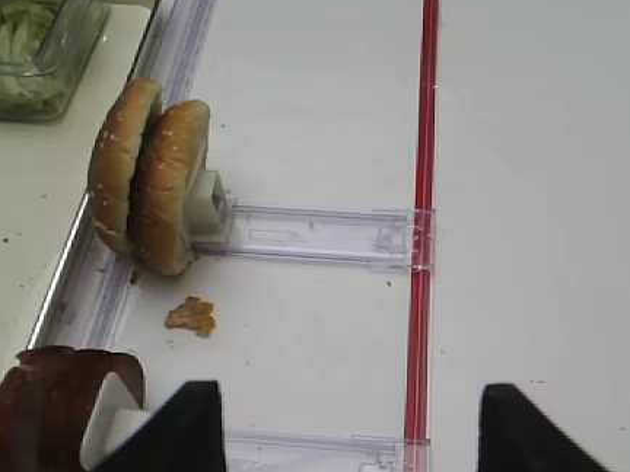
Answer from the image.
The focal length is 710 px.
Measure how far the point at (610, 133) and the spot at (222, 162) are from each other. [inches]
8.4
Tell me which of the spot at (210, 362) and the point at (610, 133) is more distant from the lens.
point at (610, 133)
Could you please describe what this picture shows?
A pale work surface with a clear plastic rail and a red stripe holds bread buns standing on edge by a white block, with a brown crumb, a dark brown rounded item and a clear container of shredded greens nearby.
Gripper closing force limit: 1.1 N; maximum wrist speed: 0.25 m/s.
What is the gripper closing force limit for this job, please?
The gripper closing force limit is 1.1 N.
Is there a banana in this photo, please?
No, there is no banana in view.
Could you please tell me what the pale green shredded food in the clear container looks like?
Shredded lettuce
